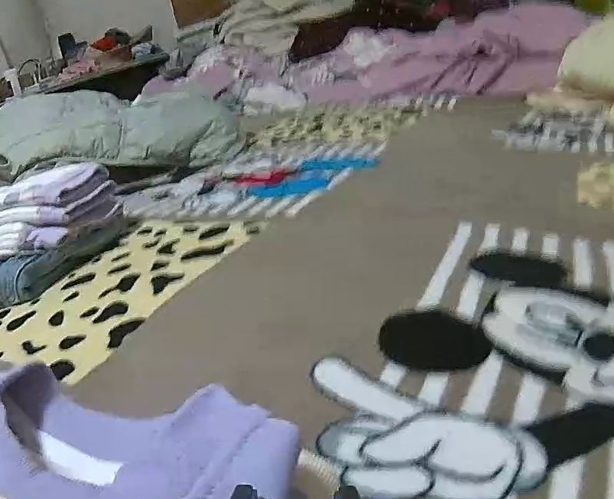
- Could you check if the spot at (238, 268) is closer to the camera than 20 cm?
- nope
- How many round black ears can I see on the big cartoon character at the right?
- Two
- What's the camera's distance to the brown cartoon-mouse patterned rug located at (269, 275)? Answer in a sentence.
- Relative to the camera, the brown cartoon-mouse patterned rug located at (269, 275) sits at a depth of 42.2 cm.
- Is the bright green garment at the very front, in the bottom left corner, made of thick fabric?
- That garment is lavender, not green.
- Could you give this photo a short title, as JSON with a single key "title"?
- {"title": "Folded Laundry on a Patterned Floor Covering"}
